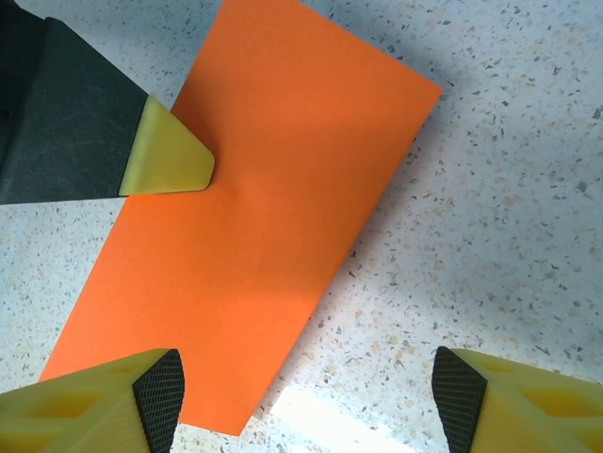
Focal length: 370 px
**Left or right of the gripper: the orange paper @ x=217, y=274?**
left

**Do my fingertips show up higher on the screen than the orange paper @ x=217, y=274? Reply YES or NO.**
NO

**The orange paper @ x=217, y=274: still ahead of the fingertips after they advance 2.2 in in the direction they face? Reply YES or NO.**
YES

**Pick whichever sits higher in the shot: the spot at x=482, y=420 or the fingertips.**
the fingertips

